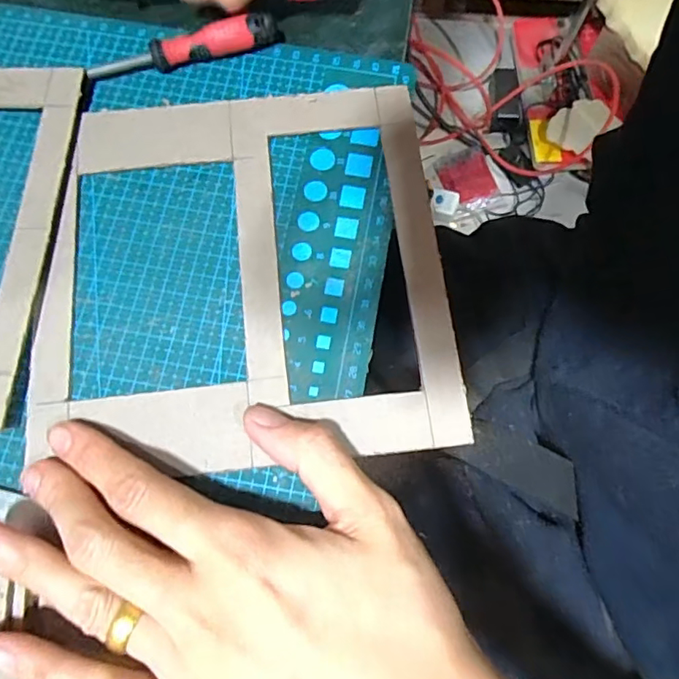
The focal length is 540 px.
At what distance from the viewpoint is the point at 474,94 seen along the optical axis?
1.188 metres

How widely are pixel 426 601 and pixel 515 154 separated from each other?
1111 mm

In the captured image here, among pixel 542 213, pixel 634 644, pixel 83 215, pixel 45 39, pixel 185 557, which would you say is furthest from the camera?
pixel 542 213

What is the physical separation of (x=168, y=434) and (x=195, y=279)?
6.6cm

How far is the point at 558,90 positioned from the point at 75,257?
1.141 m

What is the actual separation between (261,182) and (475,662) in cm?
20.1

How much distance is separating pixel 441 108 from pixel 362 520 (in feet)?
3.837

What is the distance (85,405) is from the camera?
0.685 ft

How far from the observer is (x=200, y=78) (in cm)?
26.3

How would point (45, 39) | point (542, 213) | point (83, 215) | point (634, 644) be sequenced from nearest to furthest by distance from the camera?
point (83, 215), point (45, 39), point (634, 644), point (542, 213)

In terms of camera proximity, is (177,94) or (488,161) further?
(488,161)

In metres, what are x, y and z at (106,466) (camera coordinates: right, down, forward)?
(-0.079, 0.043, 0.183)

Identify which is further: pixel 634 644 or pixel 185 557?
pixel 634 644

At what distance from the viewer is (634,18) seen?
100.6cm

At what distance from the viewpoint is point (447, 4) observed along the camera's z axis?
1.217 meters

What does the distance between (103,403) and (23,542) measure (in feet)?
0.181

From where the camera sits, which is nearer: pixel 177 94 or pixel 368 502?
pixel 368 502

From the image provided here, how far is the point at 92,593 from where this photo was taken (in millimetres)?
167

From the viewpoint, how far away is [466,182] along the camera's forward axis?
1135 mm

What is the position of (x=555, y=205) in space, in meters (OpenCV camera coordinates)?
(0.444, -0.275, 1.102)

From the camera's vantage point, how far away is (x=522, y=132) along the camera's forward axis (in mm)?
1154

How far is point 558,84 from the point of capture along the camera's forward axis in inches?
43.10

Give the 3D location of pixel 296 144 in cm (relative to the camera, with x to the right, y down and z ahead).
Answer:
(-2.0, -9.1, 25.0)
